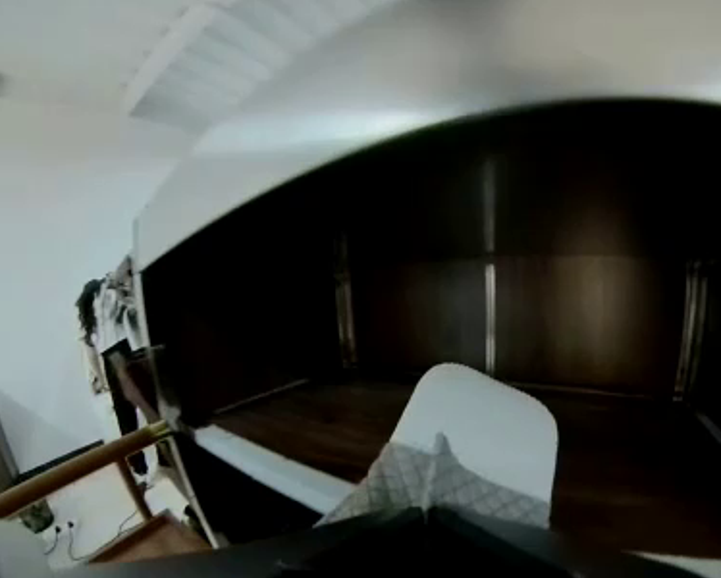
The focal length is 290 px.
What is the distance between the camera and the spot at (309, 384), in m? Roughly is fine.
0.57 m.
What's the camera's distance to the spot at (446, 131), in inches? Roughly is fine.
5 in.
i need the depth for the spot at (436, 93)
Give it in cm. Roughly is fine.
11 cm.
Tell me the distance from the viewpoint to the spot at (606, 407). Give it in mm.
301 mm.
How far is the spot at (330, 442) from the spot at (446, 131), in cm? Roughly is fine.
31 cm.
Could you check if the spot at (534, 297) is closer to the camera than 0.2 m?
No.
